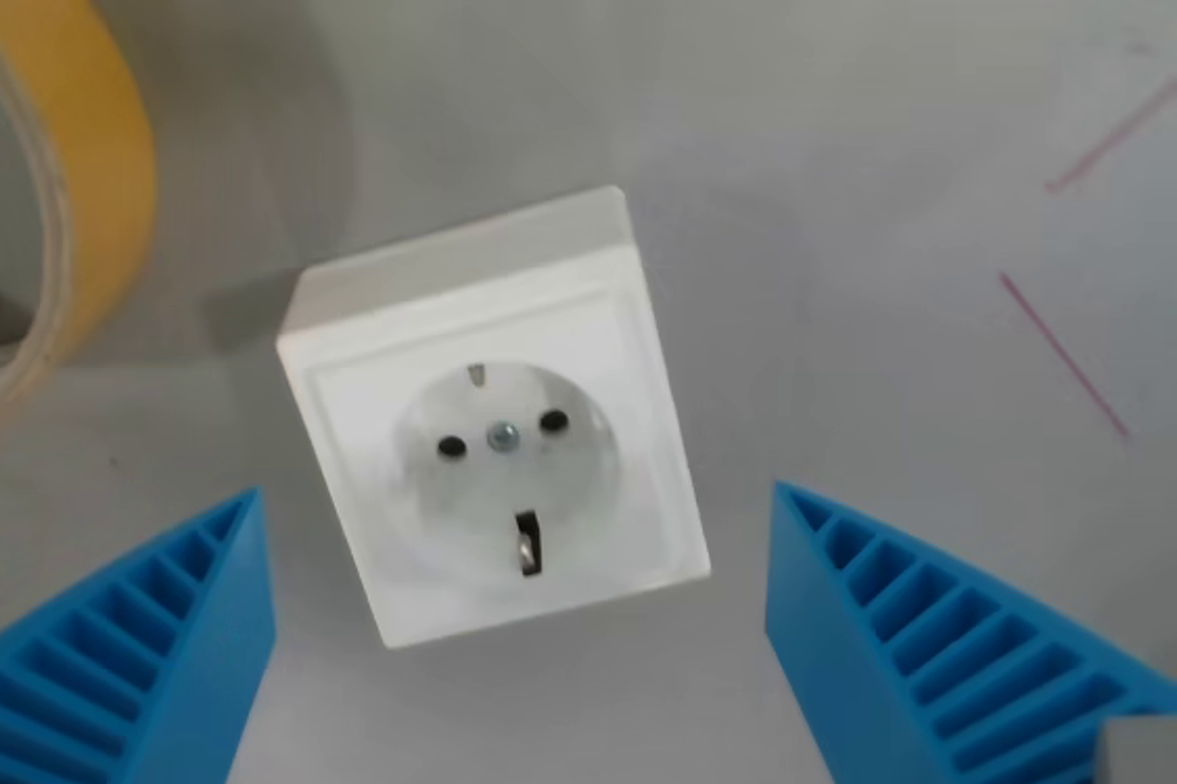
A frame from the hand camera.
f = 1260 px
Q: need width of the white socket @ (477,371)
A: about 6.0 cm
